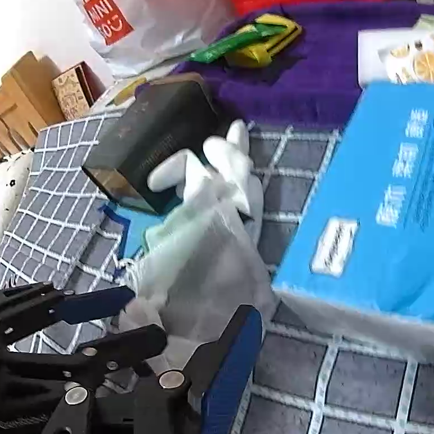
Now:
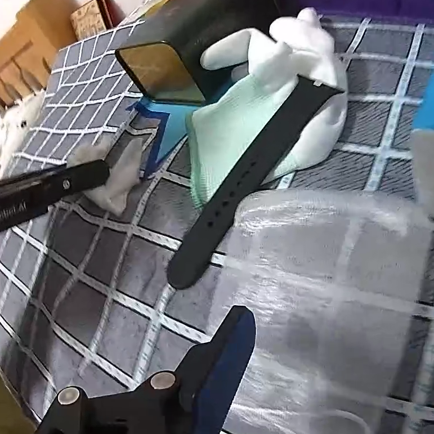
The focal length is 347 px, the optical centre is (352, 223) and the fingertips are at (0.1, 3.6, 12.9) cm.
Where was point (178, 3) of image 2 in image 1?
[127, 124]
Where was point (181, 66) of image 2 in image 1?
[132, 188]
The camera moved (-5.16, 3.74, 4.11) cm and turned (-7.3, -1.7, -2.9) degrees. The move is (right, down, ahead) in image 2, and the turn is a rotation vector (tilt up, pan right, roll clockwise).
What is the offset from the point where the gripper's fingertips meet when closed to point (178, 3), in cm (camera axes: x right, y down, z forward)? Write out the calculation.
Match in image 1: (127, 124)
Lens distortion: too large to triangulate
Estimated depth ≈ 19.9 cm
Right of the camera ≈ -13.2 cm
Down from the camera ≈ -16.6 cm
From the fingertips = (right, down, depth) - fingertips = (-13.2, -16.6, 19.9) - (0.1, 3.6, 12.9) = (-13.3, -20.2, 7.0) cm
Between the fingers? no
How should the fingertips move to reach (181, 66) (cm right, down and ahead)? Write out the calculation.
Match in image 1: (132, 188)
Lens distortion: too large to triangulate
Estimated depth ≈ 19.0 cm
Right of the camera ≈ -11.2 cm
Down from the camera ≈ -10.2 cm
From the fingertips = (right, down, depth) - fingertips = (-11.2, -10.2, 19.0) - (0.1, 3.6, 12.9) = (-11.3, -13.8, 6.1) cm
Between the fingers? no
